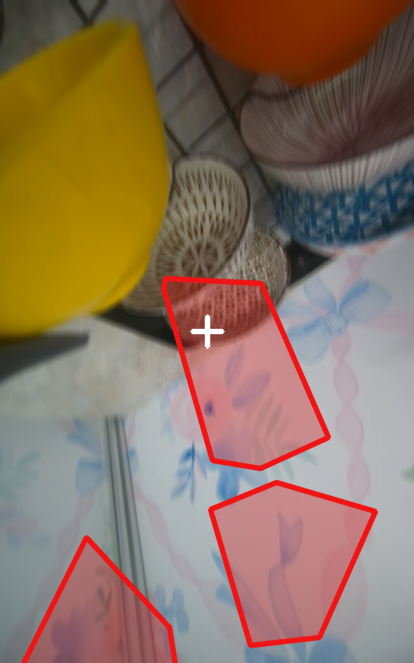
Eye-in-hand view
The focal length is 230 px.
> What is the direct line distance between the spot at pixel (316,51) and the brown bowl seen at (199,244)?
12.5 cm.
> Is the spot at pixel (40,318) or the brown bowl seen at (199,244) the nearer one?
The spot at pixel (40,318).
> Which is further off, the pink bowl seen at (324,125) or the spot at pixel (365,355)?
The spot at pixel (365,355).
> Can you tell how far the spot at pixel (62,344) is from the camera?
7.4 cm.
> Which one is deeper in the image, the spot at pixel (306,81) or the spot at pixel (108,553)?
The spot at pixel (108,553).
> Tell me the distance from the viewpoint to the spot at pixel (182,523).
39.8 cm.
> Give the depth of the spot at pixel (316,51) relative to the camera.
9.1 cm.
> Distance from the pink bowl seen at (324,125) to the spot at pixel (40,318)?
20.8 cm.
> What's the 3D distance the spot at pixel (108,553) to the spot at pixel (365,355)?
53.7 cm.
